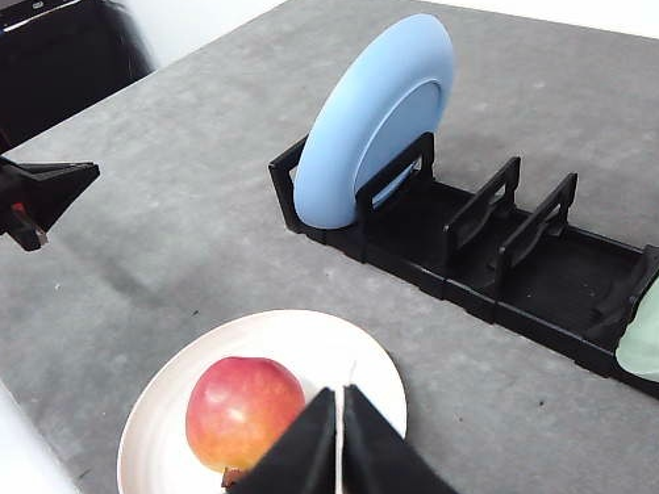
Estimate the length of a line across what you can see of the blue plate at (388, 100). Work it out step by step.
Real size ≈ 18.3 cm
Edge pixels: (295, 207), (447, 35)
Size in pixels = √((447 − 295)² + (207 − 35)²) = 230 px
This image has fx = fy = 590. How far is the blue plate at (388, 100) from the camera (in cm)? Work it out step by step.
Depth = focal length × real size ÷ size in pixels = 590 × 18.3 ÷ 230 = 46.9 cm
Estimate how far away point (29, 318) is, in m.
0.57
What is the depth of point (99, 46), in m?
1.65
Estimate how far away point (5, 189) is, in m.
0.44
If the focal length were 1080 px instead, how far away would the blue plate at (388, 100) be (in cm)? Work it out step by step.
Depth = focal length × real size ÷ size in pixels = 1080 × 18.3 ÷ 230 = 85.9 cm
